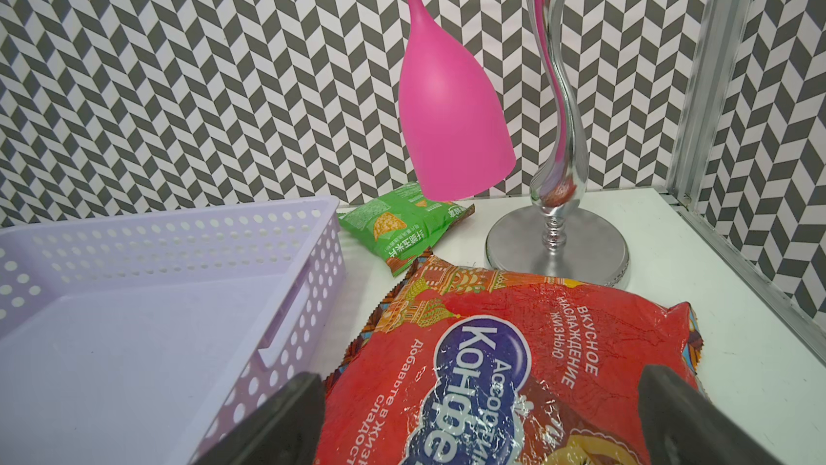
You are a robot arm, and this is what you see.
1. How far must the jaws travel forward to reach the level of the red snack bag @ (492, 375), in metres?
0.07 m.
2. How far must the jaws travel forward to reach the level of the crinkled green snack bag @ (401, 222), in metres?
0.26 m.
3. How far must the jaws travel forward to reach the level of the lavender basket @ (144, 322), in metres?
0.16 m.
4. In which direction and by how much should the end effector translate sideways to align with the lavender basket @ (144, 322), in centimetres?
30 cm to the left.
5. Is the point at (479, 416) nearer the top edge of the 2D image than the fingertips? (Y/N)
N.
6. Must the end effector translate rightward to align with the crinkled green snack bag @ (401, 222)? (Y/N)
N.
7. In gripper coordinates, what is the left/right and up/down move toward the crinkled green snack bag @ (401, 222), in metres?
0.07 m to the left; 0.11 m down.
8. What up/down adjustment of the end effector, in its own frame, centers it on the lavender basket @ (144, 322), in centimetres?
15 cm down.
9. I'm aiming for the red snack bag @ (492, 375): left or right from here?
Right.
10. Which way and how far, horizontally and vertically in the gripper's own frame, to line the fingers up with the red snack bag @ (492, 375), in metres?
0.02 m to the right; 0.09 m down.
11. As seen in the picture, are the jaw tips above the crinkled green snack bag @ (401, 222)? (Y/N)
N.
